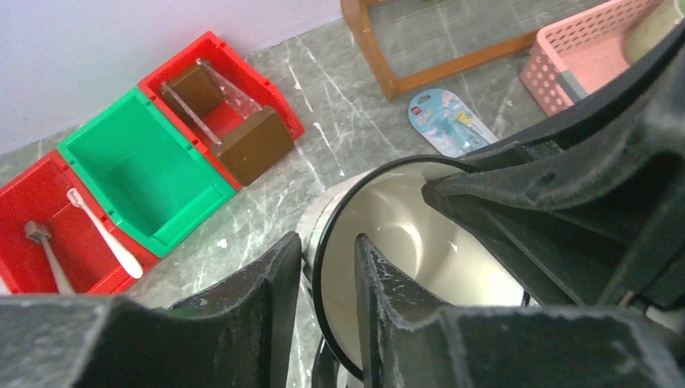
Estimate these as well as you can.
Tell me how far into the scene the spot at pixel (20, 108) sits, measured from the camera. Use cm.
47.6cm.
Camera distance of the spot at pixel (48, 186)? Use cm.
43.7cm.
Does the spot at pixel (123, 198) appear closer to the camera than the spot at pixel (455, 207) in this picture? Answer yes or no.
No.
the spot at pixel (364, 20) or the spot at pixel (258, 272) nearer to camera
The spot at pixel (258, 272).
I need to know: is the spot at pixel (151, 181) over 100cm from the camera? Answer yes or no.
No.
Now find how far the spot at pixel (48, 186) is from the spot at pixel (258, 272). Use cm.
49.0cm.
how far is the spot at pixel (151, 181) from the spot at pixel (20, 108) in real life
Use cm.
20.6cm.
